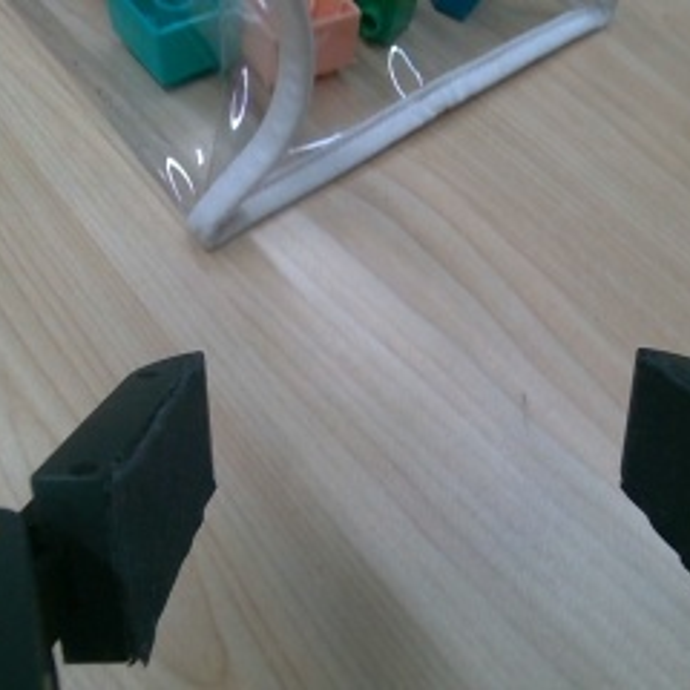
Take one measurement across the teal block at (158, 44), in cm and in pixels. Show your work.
Physical span ≈ 3.1 cm
Edges: (125, 44), (219, 44)
Span in the image = 219 - 125 = 94 px
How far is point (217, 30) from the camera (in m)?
0.196
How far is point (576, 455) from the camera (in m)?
0.170
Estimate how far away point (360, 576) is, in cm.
14.7
